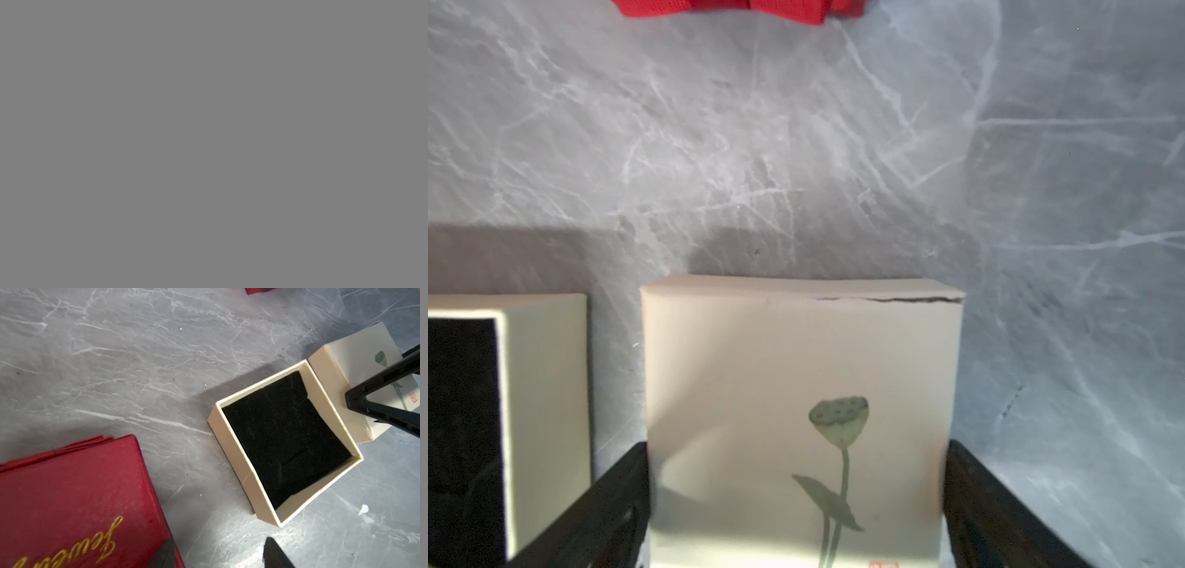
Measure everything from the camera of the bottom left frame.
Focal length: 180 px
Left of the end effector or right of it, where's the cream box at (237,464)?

Right

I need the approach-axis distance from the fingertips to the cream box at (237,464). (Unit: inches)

About 2.0 in

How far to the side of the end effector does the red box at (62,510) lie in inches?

Left 3.0 in

